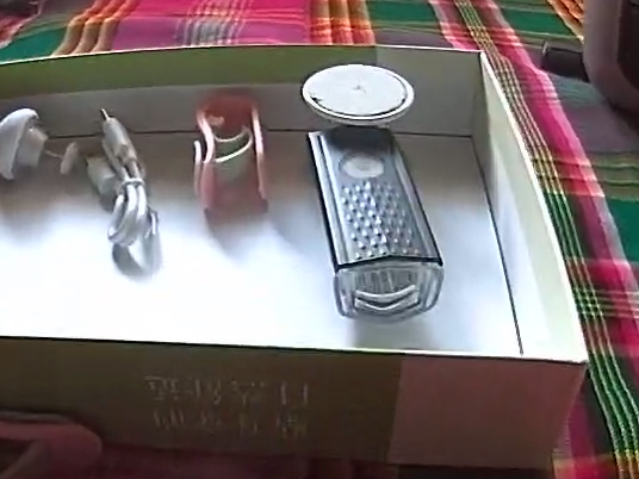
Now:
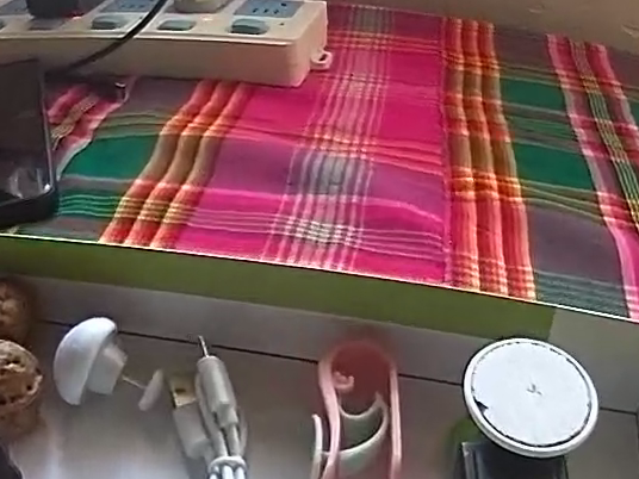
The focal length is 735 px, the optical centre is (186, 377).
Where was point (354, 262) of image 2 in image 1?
hidden
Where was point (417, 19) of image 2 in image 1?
out of view
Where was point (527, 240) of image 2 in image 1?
hidden
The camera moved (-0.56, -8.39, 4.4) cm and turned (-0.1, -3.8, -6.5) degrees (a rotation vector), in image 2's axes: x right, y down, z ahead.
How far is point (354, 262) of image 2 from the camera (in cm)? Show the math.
In image 1: hidden, so can't triangulate
Depth: about 24.6 cm
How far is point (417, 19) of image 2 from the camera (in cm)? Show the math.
In image 1: out of view, so can't triangulate
Depth: about 40.9 cm
